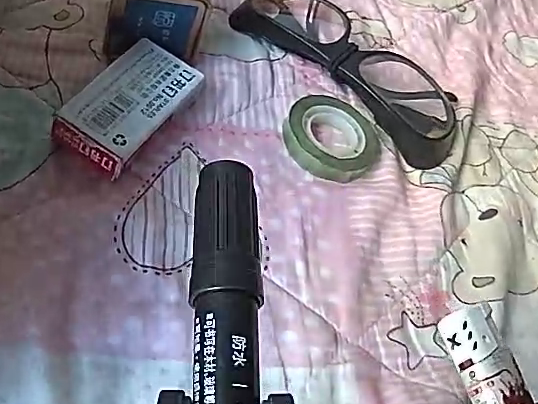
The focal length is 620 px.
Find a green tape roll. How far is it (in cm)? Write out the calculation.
Pixel: (349, 153)
Edge pixels: (287, 118), (376, 162)
Apparent size = √((376 - 287)² + (162 - 118)²) = 99 px
Actual size ≈ 4.9 cm
Distance = focal length × actual size / apparent size = 620 × 4.9 / 99 = 30.7 cm
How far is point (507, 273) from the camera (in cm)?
28.4
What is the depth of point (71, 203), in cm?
24.7
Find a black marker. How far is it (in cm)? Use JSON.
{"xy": [226, 270], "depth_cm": 12.9}
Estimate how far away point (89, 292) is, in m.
0.229
